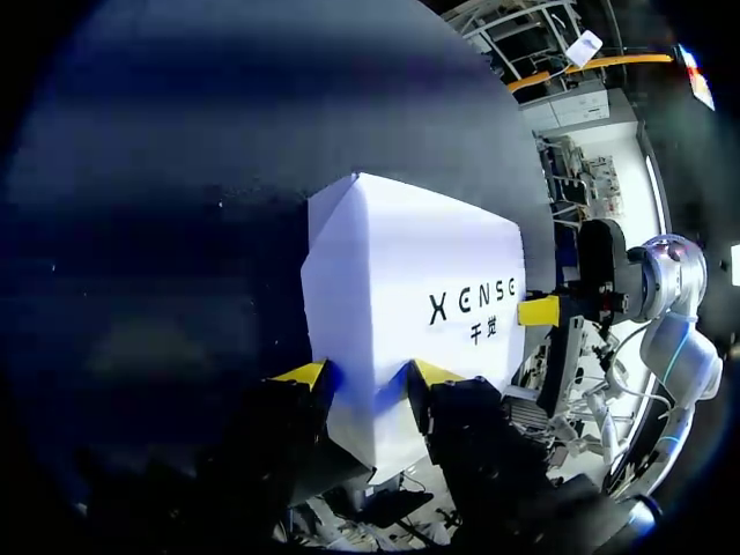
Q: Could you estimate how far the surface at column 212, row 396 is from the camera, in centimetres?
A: 8.5 cm.
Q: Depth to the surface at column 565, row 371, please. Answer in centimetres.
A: 96.8 cm.
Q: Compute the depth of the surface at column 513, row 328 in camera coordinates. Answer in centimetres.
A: 18.4 cm.
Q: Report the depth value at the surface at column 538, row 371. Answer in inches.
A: 111.7 in.
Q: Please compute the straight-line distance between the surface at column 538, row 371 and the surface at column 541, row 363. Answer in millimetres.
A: 135 mm.
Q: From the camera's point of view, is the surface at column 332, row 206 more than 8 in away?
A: No.
